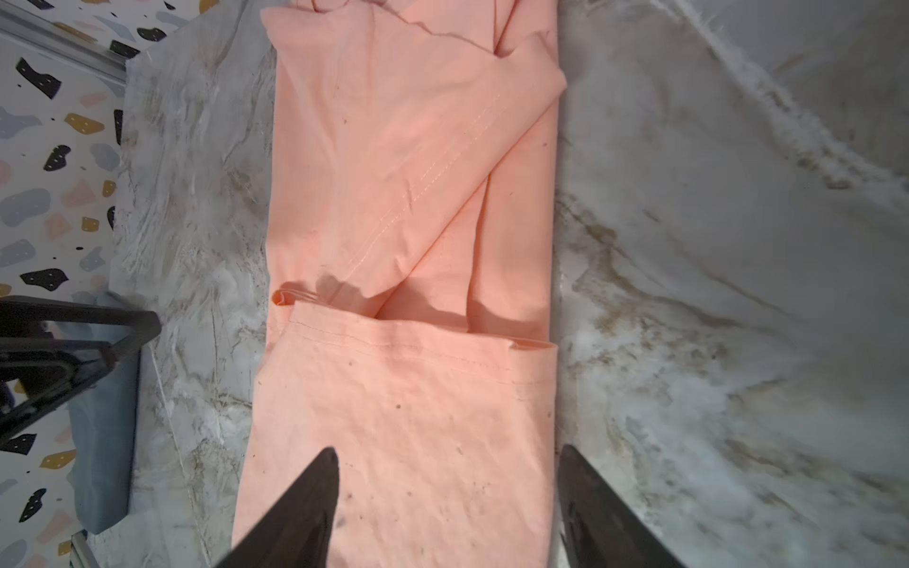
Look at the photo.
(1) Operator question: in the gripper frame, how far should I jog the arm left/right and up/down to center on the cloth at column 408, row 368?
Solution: You'd move 2.0 centimetres left and 3.3 centimetres down.
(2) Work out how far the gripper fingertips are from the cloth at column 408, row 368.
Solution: It measures 8.7 centimetres.
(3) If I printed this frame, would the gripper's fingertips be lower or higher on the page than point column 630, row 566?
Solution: In the frame, the gripper's fingertips appear higher than point column 630, row 566.
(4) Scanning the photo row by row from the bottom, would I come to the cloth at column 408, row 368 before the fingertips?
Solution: No.
